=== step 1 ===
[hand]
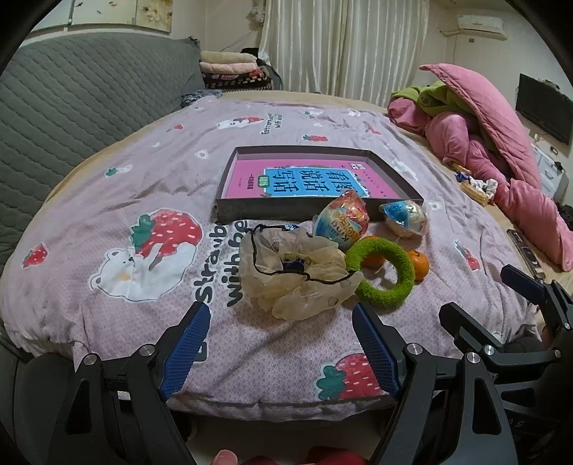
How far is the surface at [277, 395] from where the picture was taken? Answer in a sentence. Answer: It's about 15.9 cm away.
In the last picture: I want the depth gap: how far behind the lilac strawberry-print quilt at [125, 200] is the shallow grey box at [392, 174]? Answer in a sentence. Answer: Depth difference is 5.8 cm.
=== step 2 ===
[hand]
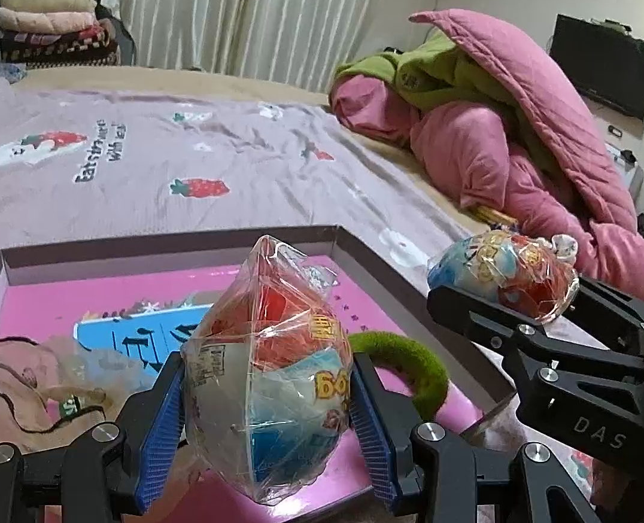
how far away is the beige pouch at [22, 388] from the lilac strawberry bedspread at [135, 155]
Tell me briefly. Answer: ~42.8 cm
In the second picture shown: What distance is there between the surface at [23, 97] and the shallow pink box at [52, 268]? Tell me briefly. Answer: About 69.0 cm.
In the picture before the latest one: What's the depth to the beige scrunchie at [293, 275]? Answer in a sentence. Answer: It's about 16.9 cm away.
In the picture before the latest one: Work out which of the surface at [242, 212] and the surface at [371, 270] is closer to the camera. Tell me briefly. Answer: Looks like the surface at [371, 270].
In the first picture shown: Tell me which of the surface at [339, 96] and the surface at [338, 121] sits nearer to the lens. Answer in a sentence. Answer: Pretty sure it's the surface at [338, 121].
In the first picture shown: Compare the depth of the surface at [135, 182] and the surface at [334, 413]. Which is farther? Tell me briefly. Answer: The surface at [135, 182], I'd say.
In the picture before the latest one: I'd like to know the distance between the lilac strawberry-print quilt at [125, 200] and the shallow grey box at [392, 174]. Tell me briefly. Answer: Looks like 49.7 cm.
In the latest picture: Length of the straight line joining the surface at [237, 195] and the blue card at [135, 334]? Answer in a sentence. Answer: I'd say 26.3 cm.
